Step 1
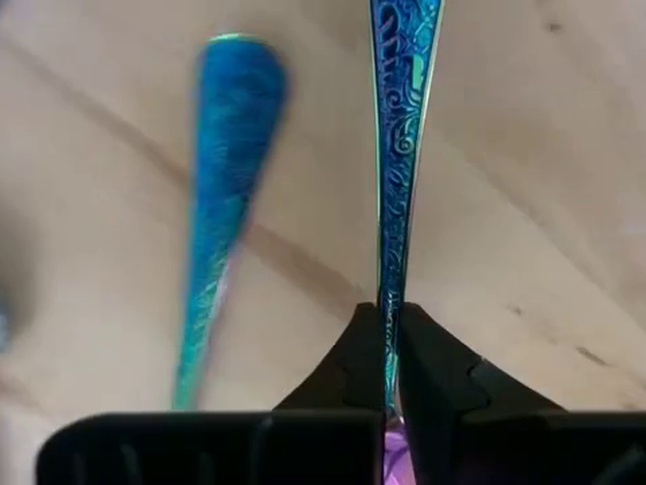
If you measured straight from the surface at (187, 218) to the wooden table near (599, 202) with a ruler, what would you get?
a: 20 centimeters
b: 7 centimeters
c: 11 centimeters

c

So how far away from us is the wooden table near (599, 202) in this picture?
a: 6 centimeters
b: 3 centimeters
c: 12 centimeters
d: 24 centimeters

c

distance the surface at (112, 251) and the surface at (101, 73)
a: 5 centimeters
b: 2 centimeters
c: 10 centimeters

a

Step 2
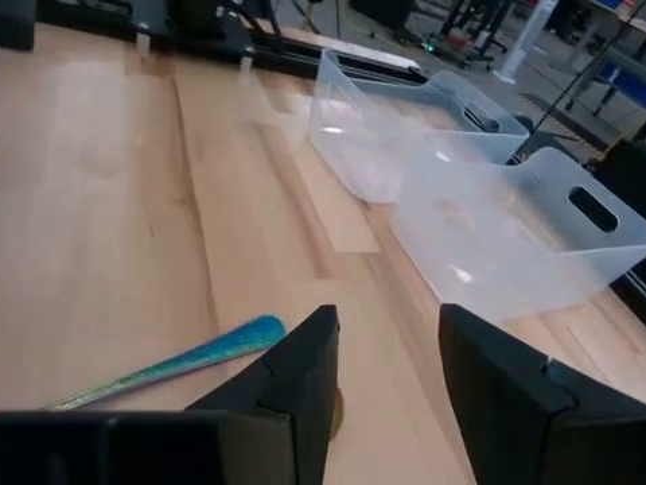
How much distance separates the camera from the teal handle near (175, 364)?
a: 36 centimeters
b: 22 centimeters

b

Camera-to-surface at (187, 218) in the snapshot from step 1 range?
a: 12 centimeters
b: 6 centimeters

a

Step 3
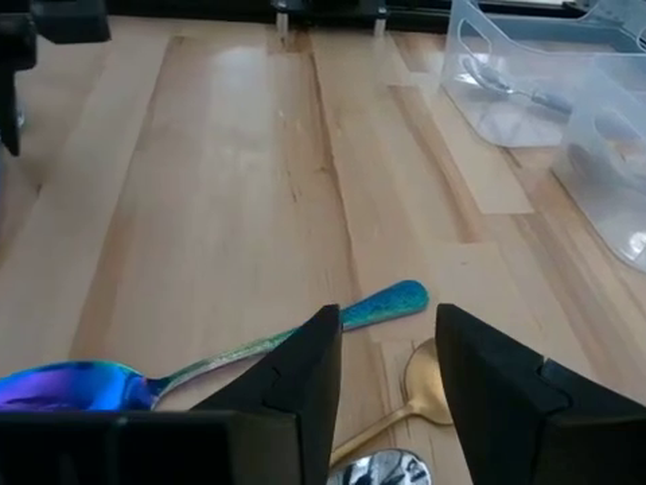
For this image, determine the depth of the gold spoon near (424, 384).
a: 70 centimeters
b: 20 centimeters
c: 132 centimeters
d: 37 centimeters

b

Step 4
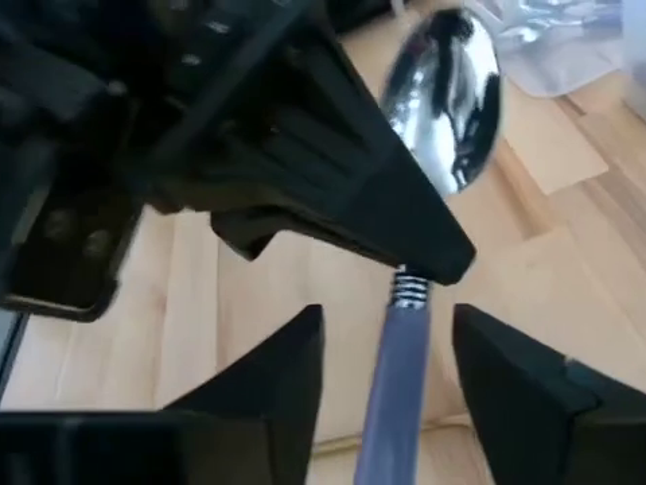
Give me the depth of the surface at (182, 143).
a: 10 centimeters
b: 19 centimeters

a

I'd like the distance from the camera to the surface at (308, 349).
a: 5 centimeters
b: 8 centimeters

b

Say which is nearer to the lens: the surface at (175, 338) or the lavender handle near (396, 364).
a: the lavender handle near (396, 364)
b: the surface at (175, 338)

a

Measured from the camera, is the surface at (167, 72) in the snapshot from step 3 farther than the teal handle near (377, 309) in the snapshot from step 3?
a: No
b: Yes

b

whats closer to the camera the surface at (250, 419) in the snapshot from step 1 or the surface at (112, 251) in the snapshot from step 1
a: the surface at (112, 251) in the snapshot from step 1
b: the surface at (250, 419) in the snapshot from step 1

b

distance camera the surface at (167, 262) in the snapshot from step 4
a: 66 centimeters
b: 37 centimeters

b

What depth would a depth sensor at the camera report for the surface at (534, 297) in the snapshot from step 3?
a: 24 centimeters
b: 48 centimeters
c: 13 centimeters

a

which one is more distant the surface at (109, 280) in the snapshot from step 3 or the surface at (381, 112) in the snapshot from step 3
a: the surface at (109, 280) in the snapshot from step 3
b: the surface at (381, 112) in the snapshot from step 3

b

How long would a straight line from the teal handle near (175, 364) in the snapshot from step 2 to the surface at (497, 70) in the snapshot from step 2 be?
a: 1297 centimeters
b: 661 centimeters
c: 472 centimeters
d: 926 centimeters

c

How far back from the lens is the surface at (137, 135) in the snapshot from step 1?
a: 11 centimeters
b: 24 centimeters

a

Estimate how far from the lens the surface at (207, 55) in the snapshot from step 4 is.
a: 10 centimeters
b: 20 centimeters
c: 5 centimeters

a

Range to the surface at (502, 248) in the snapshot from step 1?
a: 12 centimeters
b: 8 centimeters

a

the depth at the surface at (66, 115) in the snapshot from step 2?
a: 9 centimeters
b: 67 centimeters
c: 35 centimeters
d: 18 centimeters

c

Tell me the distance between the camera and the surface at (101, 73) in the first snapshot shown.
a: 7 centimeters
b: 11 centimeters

b

